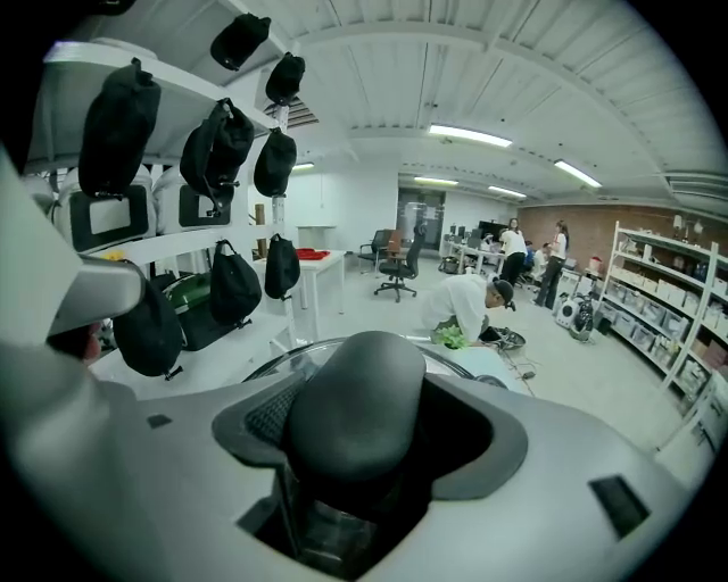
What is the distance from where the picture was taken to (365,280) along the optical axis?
11.157ft

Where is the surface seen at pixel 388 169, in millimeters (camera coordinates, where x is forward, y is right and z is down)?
(3717, 668, -2952)

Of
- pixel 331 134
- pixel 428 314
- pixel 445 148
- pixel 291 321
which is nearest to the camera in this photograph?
pixel 291 321

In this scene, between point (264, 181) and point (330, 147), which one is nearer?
point (264, 181)

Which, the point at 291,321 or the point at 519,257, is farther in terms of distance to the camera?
the point at 519,257

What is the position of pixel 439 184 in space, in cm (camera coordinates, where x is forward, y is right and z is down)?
(434.7, 230.4, -308.6)

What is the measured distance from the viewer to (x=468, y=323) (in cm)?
121.3

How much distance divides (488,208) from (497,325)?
14.433 ft

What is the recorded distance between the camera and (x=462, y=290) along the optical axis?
48.13 inches

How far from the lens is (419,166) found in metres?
3.93

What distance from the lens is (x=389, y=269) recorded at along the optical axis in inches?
99.86

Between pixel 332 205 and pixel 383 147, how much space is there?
5.993 ft

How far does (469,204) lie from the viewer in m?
4.38

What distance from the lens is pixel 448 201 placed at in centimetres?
445.5

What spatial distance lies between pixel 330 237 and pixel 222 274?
13.502ft

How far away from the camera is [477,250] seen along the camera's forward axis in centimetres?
325.2

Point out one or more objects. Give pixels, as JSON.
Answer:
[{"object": "lid", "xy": [279, 362]}]

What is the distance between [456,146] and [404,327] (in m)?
3.63
